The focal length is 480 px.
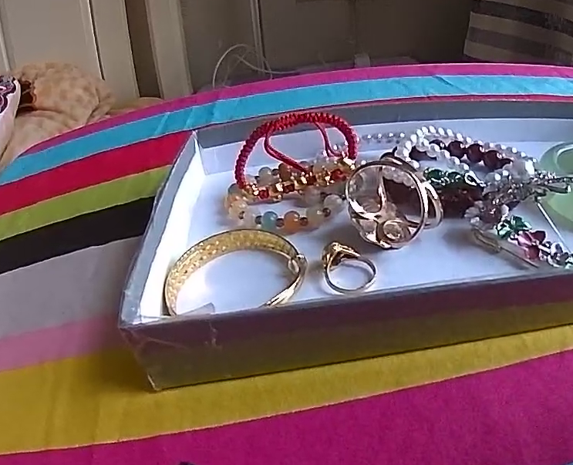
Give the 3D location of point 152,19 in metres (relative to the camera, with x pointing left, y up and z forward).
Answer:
(0.322, 0.483, 0.973)

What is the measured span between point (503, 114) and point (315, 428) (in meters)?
0.239

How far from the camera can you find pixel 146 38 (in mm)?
1010

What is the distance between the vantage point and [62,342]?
0.661 ft

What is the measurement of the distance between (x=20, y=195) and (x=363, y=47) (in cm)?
91.5

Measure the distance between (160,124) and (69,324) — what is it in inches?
9.98

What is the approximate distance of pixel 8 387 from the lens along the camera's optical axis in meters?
0.184

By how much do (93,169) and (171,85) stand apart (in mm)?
765

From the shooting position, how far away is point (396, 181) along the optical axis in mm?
229

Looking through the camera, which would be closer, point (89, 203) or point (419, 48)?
point (89, 203)

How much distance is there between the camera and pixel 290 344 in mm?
155

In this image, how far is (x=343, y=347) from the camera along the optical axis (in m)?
0.156

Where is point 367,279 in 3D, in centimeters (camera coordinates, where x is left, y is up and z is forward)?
(-3.3, -1.9, 19.4)

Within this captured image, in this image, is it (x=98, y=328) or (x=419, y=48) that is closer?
(x=98, y=328)

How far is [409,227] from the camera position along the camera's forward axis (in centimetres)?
21.1

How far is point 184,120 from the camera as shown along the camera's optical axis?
1.358 ft

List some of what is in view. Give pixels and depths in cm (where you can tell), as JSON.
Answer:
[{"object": "gold ring", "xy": [347, 267]}, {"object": "gold bangle", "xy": [234, 274]}, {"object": "shallow silver box", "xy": [224, 352], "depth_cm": 15.6}]

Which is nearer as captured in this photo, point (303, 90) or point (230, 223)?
point (230, 223)
